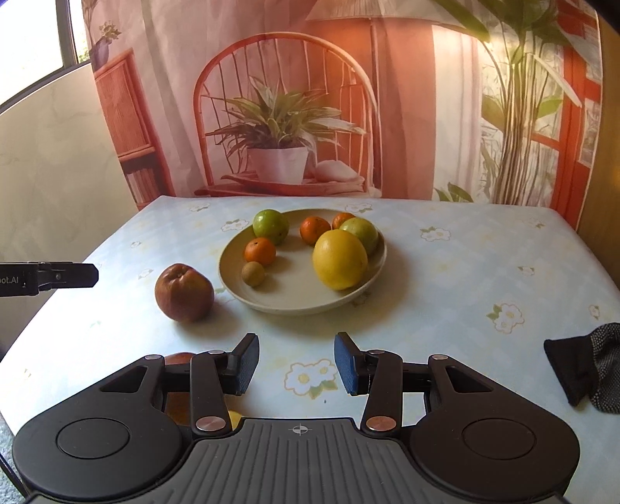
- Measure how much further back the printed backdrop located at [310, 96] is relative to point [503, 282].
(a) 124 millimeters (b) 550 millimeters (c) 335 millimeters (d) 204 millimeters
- (d)
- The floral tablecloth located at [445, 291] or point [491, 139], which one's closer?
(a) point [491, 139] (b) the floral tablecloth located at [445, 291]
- (b)
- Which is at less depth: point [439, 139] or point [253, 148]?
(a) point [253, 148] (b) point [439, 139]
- (b)
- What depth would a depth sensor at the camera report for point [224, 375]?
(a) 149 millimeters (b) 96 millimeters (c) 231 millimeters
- (b)
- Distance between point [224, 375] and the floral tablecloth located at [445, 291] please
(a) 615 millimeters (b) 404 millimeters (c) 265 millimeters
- (c)
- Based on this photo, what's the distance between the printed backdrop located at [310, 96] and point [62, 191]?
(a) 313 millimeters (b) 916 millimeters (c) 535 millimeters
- (b)
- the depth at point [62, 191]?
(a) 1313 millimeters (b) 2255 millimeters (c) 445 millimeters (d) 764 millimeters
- (d)
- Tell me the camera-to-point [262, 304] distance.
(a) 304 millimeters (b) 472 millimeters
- (a)
